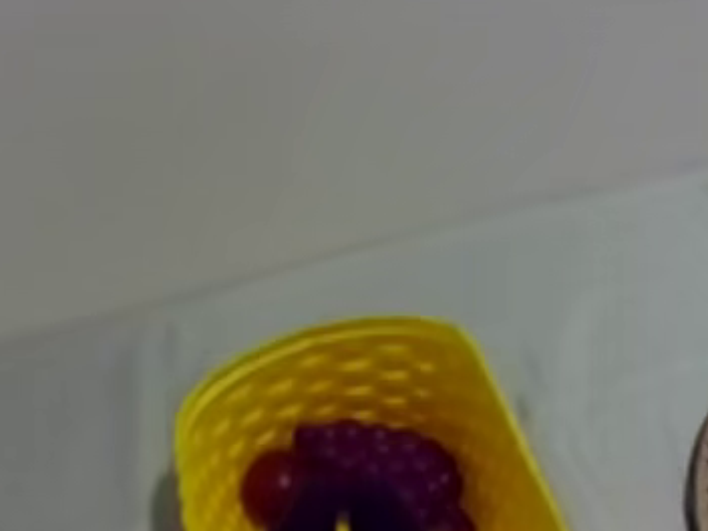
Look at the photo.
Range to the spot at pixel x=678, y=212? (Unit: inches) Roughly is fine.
About 27 in.
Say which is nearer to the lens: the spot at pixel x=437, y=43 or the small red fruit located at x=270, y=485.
Going with the small red fruit located at x=270, y=485.
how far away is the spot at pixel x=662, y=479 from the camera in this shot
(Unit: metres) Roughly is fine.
Approximately 0.49 m.
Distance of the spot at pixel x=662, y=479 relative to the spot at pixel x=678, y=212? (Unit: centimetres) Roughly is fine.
~30 cm
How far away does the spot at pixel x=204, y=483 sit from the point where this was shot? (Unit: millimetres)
About 456 mm from the camera.
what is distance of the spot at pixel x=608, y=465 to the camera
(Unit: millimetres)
It's roughly 509 mm from the lens.
